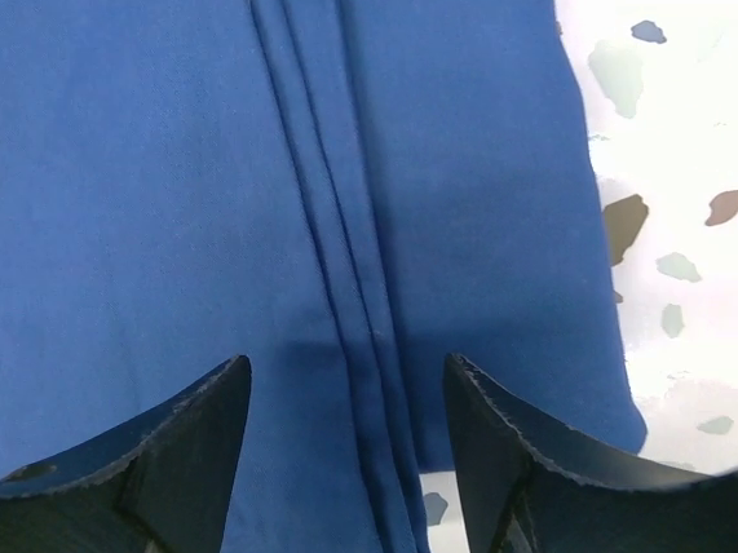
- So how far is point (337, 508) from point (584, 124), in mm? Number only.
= 132
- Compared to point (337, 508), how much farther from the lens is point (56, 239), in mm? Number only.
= 23
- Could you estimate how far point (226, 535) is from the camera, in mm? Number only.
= 159
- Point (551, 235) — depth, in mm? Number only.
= 141
